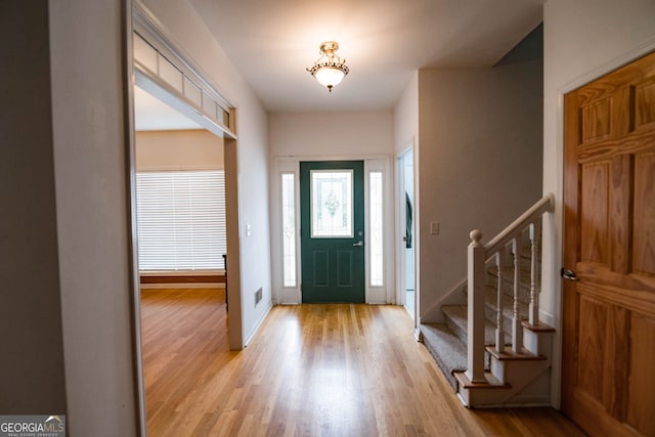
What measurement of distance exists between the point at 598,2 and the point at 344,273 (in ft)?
12.1

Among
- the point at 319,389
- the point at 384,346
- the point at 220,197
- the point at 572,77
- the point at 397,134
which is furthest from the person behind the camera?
the point at 220,197

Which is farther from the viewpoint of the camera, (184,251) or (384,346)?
(184,251)

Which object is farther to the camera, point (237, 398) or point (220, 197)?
point (220, 197)

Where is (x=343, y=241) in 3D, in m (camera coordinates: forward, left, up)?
(4.40, -0.24, -0.34)

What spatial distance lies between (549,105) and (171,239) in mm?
5639

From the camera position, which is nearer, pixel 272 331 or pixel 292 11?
pixel 292 11

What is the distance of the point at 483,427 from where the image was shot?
73.1 inches

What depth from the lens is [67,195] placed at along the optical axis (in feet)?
3.55

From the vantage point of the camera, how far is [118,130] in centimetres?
136

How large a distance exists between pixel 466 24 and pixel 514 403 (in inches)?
113

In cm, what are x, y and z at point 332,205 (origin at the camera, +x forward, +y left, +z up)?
(439, -7, 20)

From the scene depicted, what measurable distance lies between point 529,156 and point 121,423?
12.9 ft

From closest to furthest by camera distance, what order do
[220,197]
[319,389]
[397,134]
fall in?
[319,389] < [397,134] < [220,197]

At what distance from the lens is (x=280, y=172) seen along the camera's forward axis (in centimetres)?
439

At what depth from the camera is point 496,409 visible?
2.02m

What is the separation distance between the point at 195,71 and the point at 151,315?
338 centimetres

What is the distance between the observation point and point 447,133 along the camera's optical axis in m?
3.10

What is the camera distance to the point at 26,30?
1.01 m

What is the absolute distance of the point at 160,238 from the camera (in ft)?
17.6

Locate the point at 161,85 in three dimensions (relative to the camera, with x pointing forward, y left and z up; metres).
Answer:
(1.72, 0.98, 0.78)

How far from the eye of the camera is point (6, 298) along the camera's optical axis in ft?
3.42

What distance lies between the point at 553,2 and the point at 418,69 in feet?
4.00
